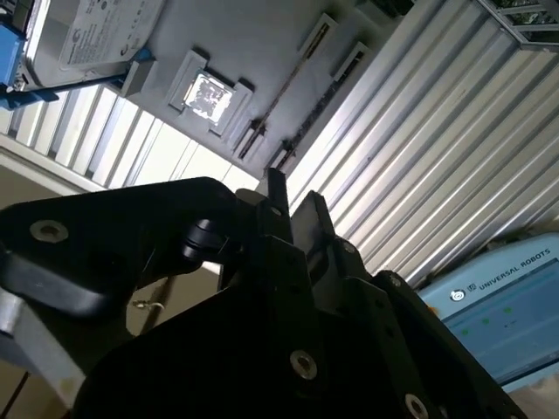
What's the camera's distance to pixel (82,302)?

about 0.064m

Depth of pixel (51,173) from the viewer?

about 0.370m

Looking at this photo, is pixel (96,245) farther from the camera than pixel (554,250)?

no

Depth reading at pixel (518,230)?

about 0.393m

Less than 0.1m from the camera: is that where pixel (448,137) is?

no

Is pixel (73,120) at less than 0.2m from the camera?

no

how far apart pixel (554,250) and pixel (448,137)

about 0.171m

